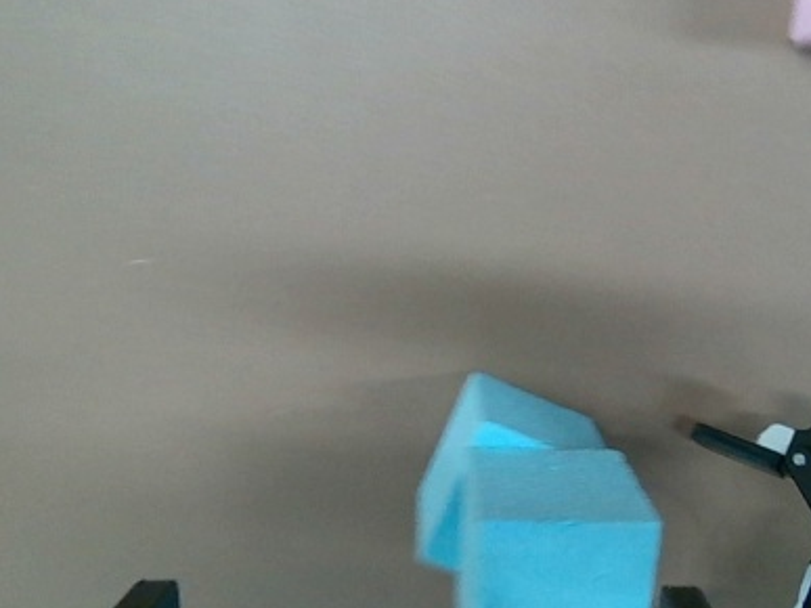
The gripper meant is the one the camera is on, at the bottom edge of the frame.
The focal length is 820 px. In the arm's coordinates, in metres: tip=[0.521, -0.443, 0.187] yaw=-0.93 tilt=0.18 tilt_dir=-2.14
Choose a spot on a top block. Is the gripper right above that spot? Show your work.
Top block: at (558, 598)
Where the gripper would land: (420, 325)
Gap right in the picture ≈ 0.040 m
Gap up in the picture ≈ -0.048 m
Picture right, in the arm's axes = (cos(yaw), sin(yaw)) = (cos(-0.93), sin(-0.93)) = (0.598, -0.802)
Picture up, in the arm's axes = (-sin(yaw), cos(yaw)) = (0.802, 0.598)
Move = gap right × picture right + gap up × picture up = 0.040 × (0.598, -0.802) + (-0.048) × (0.802, 0.598) = (-0.015, -0.061) m
Target = tip + move = (0.521, -0.443) + (-0.015, -0.061) = (0.506, -0.504) m
Length of the move = √((-0.015)² + (-0.061)²) = 0.063 m
Lined up (within 0.02 m)? 0.063 ≥ 0.02, so no
